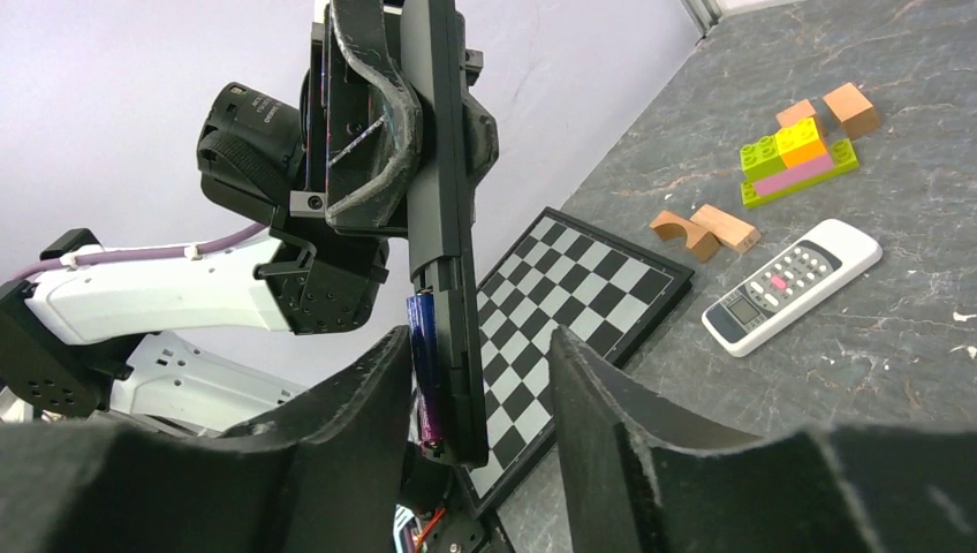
Give me the range from the camera to the white remote control at (835,252).
Answer: About 0.378 m.
How wide does the white remote control at (835,252) measure?
Answer: About 0.050 m.
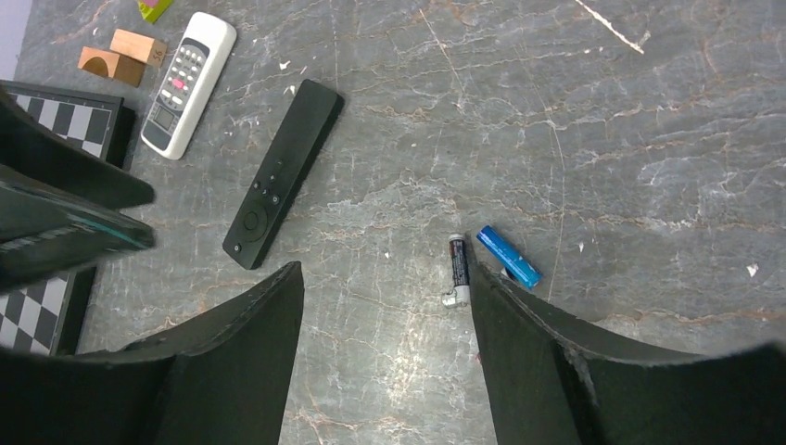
Give me the range from the camera to the bright blue battery at (503,250).
Answer: About 0.226 m.
